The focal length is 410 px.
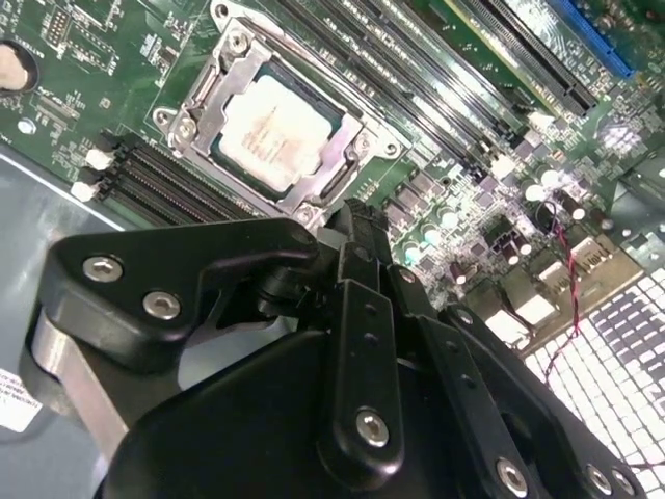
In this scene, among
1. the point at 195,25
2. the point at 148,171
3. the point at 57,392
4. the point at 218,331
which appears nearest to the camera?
the point at 57,392

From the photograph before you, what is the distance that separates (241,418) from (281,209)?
0.16 m

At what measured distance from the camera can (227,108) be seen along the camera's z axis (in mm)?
184

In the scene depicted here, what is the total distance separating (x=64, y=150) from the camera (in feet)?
0.68

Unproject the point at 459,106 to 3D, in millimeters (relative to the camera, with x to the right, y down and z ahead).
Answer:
(57, -63, 182)

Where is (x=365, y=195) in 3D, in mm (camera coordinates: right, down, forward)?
(18, -26, 209)

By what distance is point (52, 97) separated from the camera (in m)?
0.19

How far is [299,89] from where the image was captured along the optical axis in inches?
7.09

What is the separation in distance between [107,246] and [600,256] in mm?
215

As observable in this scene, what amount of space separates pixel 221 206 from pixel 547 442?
17.7 centimetres

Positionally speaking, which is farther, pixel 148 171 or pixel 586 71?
pixel 148 171

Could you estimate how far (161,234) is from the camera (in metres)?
0.09

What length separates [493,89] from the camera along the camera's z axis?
17.8 cm

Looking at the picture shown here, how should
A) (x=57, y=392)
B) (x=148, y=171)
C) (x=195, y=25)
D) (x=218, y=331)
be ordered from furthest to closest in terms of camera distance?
(x=148, y=171) > (x=195, y=25) > (x=218, y=331) > (x=57, y=392)

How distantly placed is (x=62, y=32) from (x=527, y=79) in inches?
7.97

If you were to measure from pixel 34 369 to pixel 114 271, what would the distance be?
0.084ft

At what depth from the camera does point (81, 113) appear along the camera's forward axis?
0.644 ft

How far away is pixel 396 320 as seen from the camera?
0.11 meters

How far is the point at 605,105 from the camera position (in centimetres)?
18.1

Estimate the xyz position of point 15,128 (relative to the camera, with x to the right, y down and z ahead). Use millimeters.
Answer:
(-156, -59, 202)

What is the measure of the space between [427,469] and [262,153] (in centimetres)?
15.7

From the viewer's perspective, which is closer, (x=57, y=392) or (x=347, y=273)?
(x=57, y=392)

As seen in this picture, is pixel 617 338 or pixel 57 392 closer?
pixel 57 392
